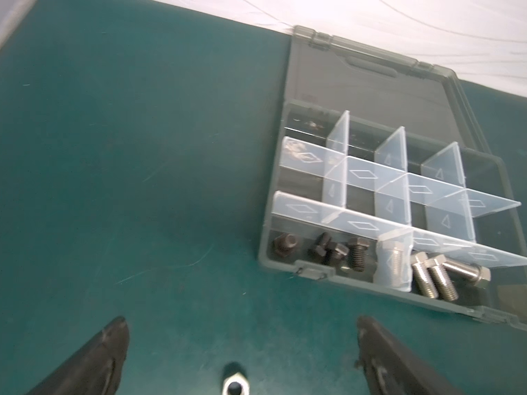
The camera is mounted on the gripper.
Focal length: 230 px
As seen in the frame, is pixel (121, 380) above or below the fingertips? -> In the frame, pixel (121, 380) is below the fingertips.
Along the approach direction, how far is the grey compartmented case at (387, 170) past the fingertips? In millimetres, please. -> 190 millimetres from the fingertips.
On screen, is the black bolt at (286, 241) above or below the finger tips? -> The black bolt at (286, 241) appears above the finger tips in the picture.
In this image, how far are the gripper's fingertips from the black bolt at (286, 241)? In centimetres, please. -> Distance is 15.6 centimetres.
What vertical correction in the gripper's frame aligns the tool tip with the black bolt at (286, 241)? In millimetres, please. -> Move the gripper 56 millimetres down.
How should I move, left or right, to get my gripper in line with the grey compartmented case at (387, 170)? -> Right, judging by the image.
